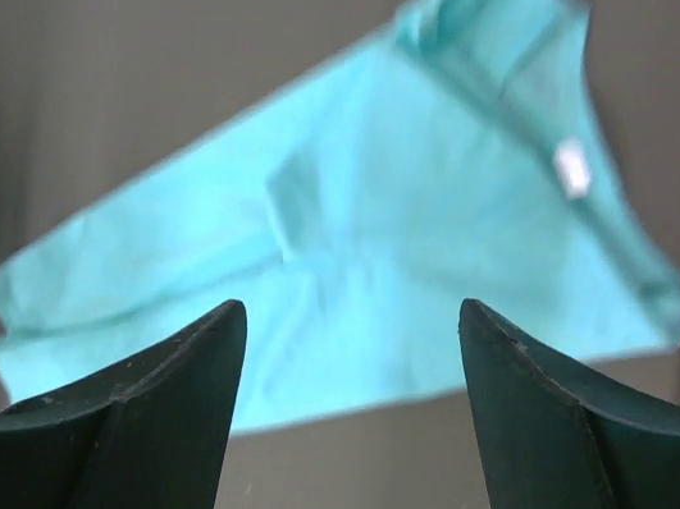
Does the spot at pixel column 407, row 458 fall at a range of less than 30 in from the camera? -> Yep
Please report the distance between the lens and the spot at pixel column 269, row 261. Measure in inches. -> 14.4 in
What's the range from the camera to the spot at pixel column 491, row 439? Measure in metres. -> 0.114 m
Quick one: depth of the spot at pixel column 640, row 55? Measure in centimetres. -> 24.9 cm
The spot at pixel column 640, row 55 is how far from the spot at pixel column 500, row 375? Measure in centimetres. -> 22.9 cm
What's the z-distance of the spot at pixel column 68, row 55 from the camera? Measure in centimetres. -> 47.7 cm
